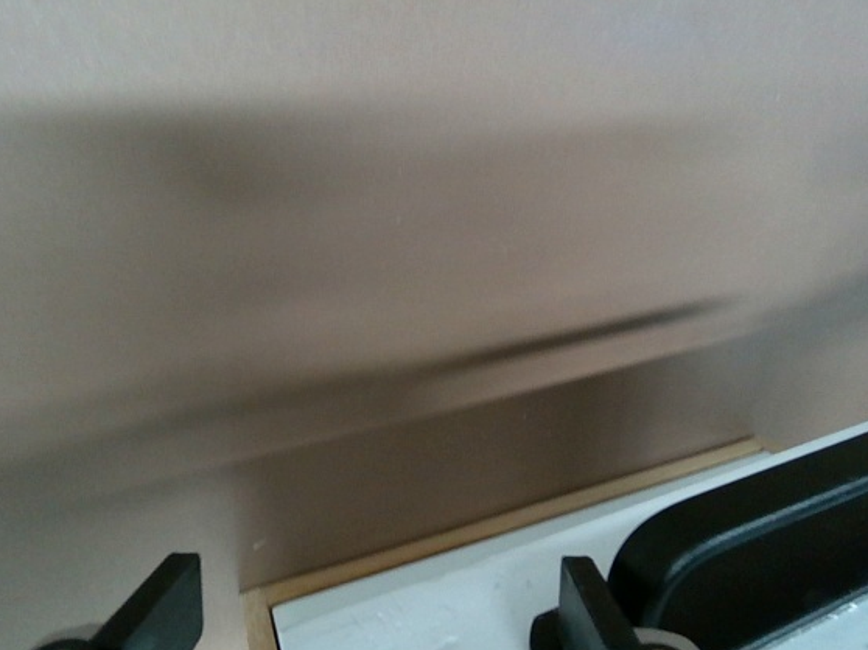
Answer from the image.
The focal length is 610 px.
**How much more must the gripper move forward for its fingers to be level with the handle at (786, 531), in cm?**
Still 1.4 cm.

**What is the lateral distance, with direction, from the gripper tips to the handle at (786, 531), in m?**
Close to 0.120 m to the right.

